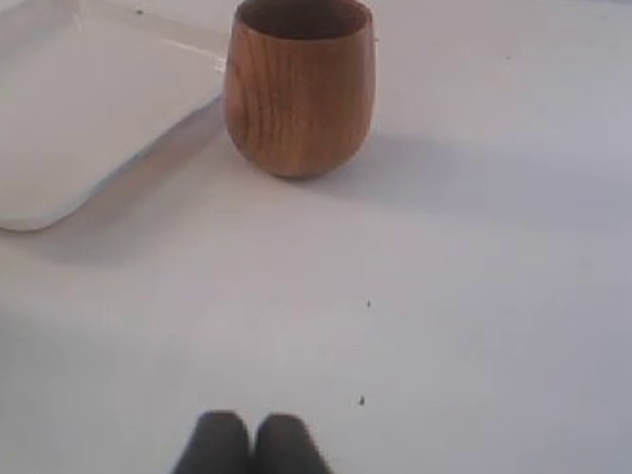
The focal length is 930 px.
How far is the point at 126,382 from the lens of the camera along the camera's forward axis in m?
0.347

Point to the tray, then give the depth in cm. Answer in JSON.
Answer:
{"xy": [54, 109], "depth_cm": 51.7}

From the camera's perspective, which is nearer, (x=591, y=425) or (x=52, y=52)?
(x=591, y=425)

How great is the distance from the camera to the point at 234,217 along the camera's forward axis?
0.446 m

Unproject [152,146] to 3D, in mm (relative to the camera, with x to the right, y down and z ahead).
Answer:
(-86, -47, 486)

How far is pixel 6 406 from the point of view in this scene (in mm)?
333

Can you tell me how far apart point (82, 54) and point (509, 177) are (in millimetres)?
275

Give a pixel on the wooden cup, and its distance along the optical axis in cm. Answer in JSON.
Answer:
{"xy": [298, 84], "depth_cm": 43.7}

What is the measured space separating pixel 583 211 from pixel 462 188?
5.8 cm

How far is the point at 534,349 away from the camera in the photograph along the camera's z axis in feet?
1.243

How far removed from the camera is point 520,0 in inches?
27.98

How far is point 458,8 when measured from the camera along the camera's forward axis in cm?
69.0

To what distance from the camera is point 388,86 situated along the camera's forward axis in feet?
1.896

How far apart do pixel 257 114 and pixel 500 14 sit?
0.992ft

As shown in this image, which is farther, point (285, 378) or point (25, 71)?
point (25, 71)

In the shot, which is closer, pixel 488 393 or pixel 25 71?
pixel 488 393

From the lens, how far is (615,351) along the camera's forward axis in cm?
38.1

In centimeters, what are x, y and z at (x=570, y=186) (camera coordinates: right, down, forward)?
(12.8, -2.5, 48.8)

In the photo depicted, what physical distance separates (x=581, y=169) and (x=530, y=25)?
0.653ft
